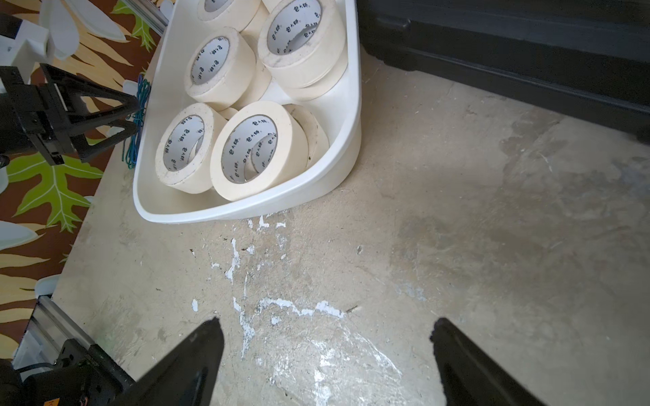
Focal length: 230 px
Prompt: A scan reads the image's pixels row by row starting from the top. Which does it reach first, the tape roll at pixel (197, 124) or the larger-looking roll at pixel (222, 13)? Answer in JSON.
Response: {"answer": "the larger-looking roll"}

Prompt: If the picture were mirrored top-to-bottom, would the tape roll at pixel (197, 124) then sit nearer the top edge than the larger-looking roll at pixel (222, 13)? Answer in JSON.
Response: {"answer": "yes"}

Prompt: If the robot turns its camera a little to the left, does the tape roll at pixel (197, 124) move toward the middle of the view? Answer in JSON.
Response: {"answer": "yes"}

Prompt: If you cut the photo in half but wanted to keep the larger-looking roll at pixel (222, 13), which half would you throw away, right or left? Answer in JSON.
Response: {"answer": "right"}

